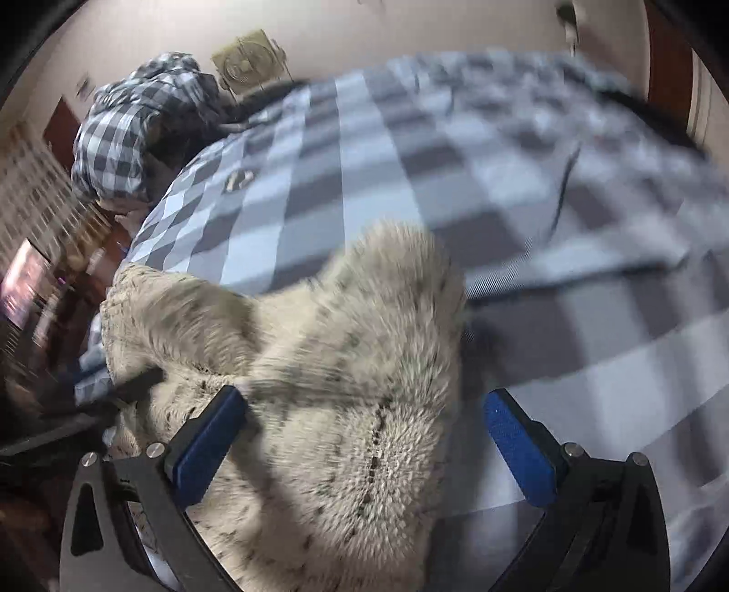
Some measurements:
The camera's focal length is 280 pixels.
Q1. depth from camera for pixel <333, 98>
[metres]
A1. 0.503

Q2. What's the distance to the checked bedspread at <410, 182> from the camera position? [metres]
A2. 0.257

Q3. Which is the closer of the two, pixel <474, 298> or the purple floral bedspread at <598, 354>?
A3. Not found

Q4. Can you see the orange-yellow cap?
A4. No

